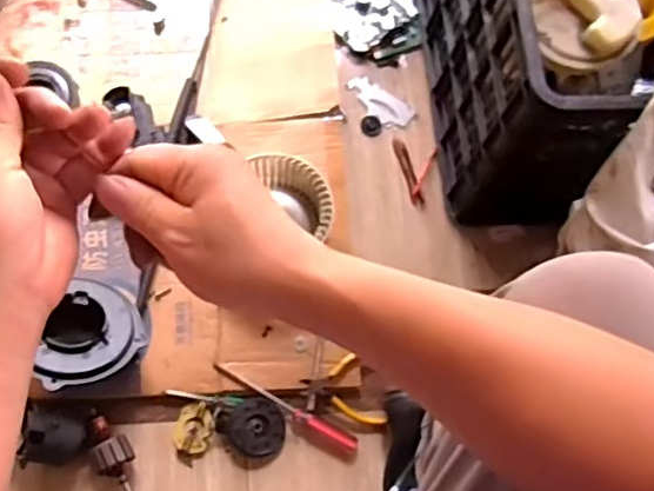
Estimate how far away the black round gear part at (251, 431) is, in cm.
82.9
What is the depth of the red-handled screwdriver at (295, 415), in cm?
83.2
